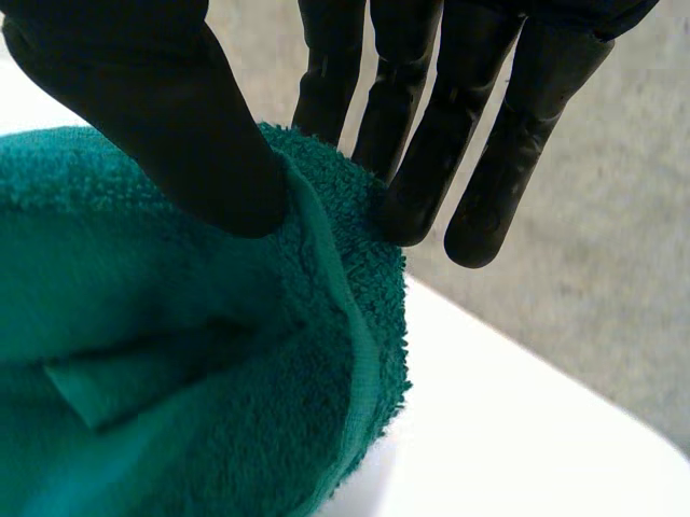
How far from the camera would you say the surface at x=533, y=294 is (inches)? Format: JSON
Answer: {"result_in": 24.3}
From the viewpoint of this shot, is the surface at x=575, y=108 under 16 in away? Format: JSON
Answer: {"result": false}
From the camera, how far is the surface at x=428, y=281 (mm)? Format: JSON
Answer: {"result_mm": 675}
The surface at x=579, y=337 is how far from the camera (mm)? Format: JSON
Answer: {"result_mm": 602}
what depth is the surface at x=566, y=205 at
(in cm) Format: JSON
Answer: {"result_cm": 57.8}
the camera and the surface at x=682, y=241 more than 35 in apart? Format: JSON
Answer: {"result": false}
